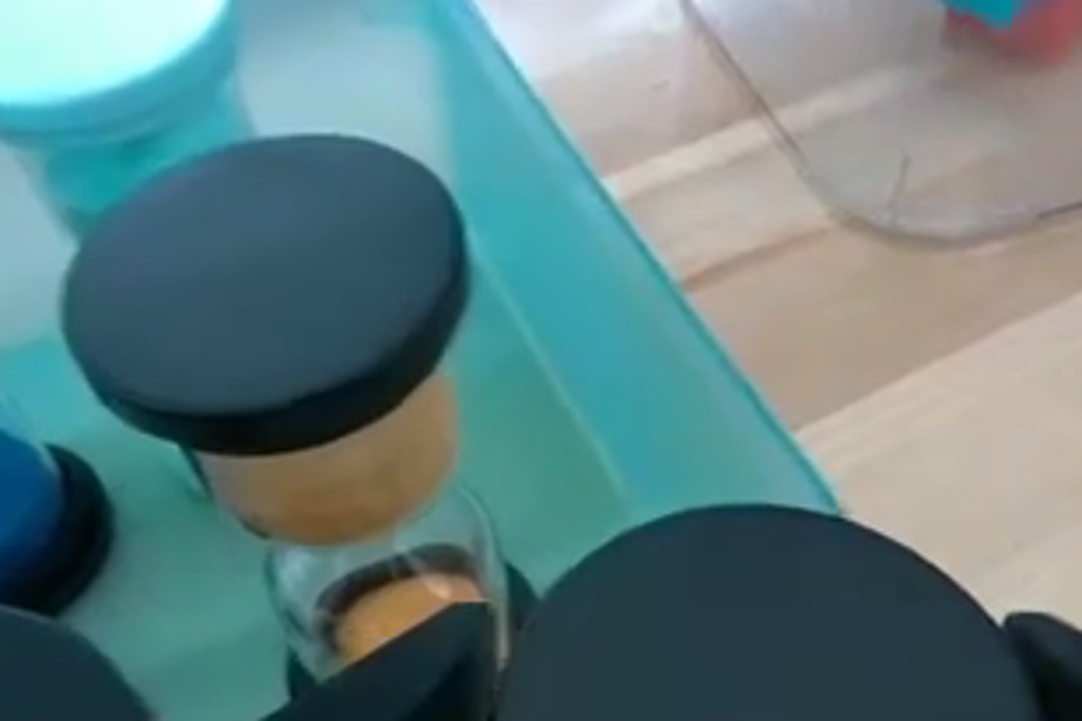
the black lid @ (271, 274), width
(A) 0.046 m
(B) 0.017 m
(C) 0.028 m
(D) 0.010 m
(A) 0.046 m

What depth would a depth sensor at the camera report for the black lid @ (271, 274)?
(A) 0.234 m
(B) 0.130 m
(B) 0.130 m

